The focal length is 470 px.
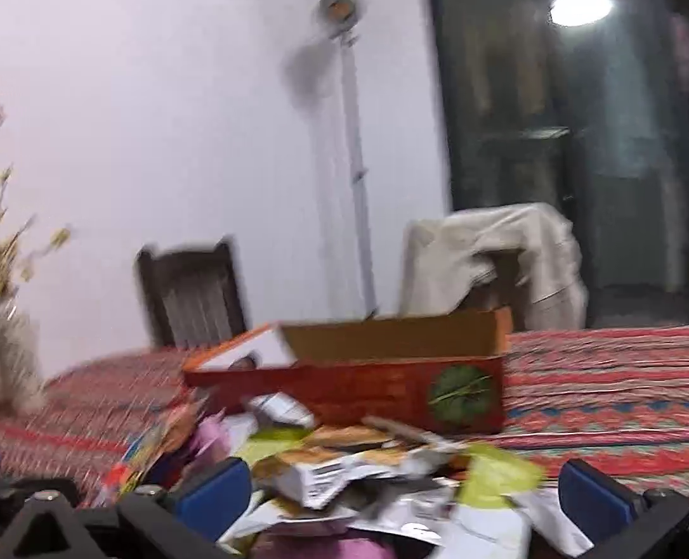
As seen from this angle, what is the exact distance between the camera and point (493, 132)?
2.046 meters

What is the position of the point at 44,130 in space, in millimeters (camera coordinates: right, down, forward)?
(-632, -331, 807)

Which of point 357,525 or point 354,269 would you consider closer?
point 357,525

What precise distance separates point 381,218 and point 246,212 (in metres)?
0.695

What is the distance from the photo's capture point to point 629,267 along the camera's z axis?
2176mm

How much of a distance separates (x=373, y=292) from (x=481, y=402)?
1.642 meters

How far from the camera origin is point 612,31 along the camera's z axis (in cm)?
182.6

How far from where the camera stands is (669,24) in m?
1.636

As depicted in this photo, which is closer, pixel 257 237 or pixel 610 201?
pixel 257 237

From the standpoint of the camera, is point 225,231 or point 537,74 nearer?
point 225,231

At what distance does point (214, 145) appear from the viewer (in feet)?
4.648

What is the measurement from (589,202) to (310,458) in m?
2.188

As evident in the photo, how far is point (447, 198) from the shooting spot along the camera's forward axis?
2.019 metres

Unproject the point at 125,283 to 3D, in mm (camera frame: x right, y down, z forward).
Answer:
(-516, -6, 1026)

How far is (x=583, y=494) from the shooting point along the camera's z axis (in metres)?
0.098

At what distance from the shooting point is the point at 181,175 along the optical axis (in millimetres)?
1258

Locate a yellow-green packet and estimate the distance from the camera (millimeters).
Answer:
[495, 474], 268 millimeters

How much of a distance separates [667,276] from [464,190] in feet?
4.062
